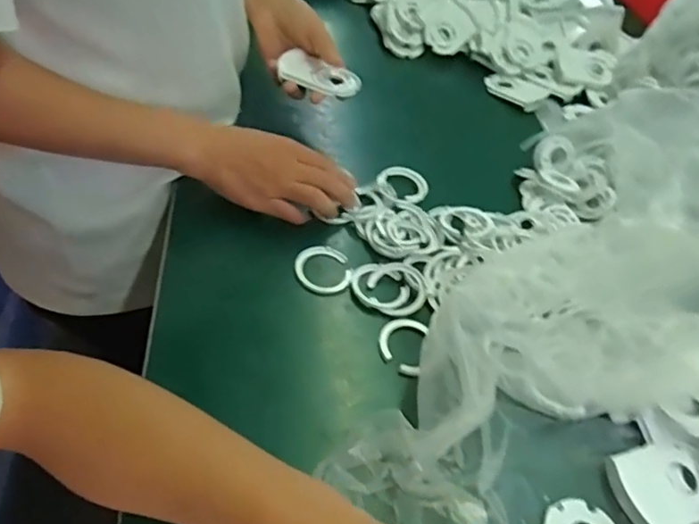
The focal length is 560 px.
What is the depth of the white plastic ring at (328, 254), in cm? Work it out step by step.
Endpoints: (293, 270), (351, 270)
Real size ≈ 5.2 cm
Size in the image = 351 - 293 = 58 px
Distance from the camera = focal length * real size / size in the image = 560 * 5.2 / 58 = 50.2 cm
